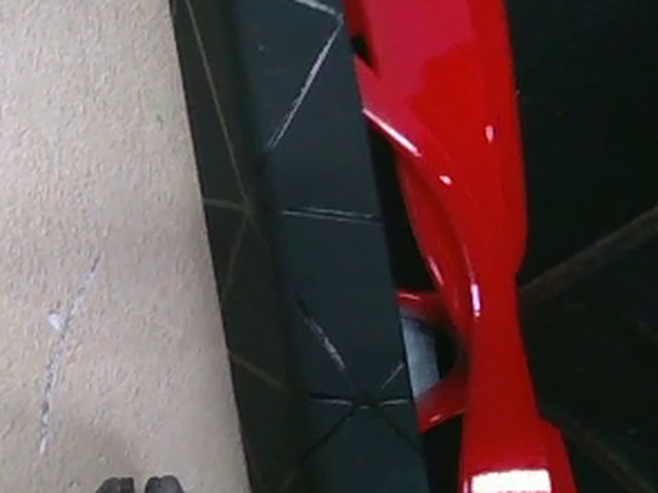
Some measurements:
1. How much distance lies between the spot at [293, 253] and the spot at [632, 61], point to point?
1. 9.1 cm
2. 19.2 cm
1
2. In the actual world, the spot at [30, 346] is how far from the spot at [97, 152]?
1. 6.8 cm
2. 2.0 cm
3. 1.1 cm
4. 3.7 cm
4
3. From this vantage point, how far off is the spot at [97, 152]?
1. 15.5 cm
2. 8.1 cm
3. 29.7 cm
1
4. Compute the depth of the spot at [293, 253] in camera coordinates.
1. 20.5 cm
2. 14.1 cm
2
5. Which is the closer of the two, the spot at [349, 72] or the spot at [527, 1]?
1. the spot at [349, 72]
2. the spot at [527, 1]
1
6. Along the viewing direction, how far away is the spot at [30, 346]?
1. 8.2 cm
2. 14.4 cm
2
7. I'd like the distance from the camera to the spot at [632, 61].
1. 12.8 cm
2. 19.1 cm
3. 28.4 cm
2
